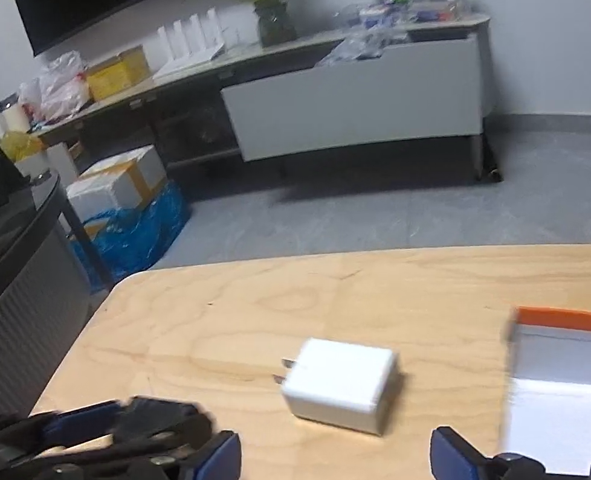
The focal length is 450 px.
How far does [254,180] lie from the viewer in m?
1.46

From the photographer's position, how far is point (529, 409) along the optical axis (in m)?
0.18

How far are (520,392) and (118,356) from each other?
0.888ft

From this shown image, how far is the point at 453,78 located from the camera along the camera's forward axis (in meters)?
0.90

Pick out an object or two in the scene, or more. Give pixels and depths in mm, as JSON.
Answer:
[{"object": "white plug adapter", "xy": [339, 385], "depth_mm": 204}]

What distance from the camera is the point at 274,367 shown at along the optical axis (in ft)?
0.85

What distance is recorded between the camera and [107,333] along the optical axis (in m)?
0.34

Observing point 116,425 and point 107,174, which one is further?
point 107,174

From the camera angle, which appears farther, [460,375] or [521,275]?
[521,275]

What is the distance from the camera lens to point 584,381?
18.1cm

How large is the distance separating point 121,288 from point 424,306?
0.27 m

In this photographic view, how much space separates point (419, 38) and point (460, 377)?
0.94m

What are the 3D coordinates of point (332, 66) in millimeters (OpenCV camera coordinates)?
(74, -394, 959)

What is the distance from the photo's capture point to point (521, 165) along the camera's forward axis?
1.17 m

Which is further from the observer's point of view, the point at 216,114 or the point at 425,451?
the point at 216,114

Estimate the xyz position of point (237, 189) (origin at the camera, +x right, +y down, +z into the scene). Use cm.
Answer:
(-18.4, -16.5, 143.7)

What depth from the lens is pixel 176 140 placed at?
132.4 cm

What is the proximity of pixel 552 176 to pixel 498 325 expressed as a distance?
1.05m
